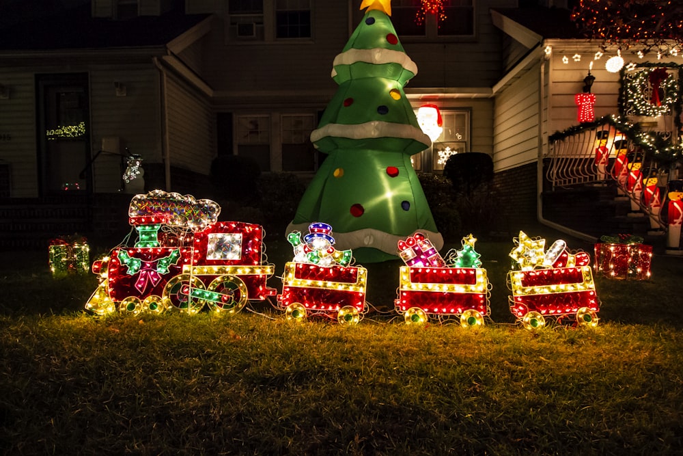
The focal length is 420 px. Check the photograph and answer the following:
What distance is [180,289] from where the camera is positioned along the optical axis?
13.0 ft

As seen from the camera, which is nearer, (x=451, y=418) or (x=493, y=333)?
(x=451, y=418)

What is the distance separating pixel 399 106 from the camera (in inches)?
230

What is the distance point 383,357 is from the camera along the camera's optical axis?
303 centimetres

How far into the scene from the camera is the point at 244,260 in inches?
155

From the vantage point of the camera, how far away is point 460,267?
3766mm

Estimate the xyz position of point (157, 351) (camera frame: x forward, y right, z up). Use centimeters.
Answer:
(306, -135, -91)

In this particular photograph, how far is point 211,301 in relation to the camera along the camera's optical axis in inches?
150

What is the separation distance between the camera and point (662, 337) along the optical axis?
11.7 feet

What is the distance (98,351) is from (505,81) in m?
11.5

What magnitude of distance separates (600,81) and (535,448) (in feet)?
34.3

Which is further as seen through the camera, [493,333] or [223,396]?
[493,333]

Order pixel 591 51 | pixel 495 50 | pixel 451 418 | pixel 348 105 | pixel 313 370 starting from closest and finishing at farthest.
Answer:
pixel 451 418
pixel 313 370
pixel 348 105
pixel 591 51
pixel 495 50

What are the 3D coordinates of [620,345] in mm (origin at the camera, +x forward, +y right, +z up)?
(3338, 2225, -937)

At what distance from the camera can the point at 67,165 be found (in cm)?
1070

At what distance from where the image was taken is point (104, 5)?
41.9ft

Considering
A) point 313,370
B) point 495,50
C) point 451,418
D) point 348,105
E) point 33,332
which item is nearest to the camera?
point 451,418

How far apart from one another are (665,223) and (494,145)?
5.99 metres

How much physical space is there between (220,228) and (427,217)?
3.05 meters

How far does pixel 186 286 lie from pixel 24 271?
153 inches

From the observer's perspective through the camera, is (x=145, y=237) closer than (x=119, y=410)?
No

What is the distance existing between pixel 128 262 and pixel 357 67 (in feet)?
13.1

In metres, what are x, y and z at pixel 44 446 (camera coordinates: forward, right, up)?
(2.18, -1.55, -1.14)
